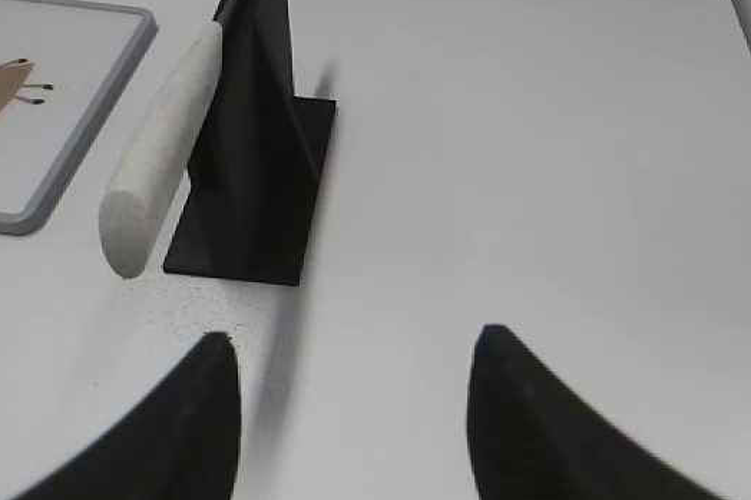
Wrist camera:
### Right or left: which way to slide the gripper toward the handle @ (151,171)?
left

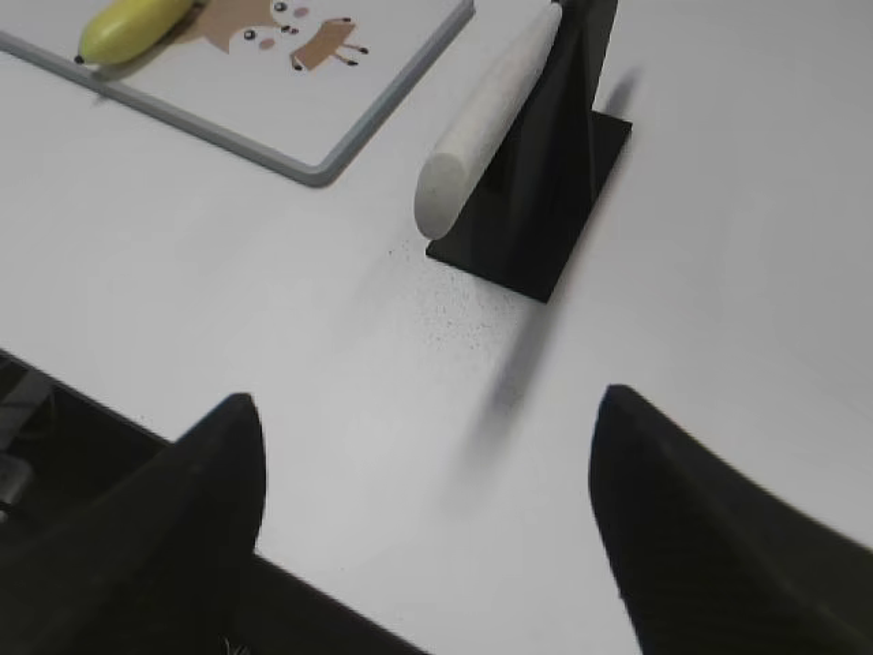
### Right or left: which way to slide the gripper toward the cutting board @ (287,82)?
left

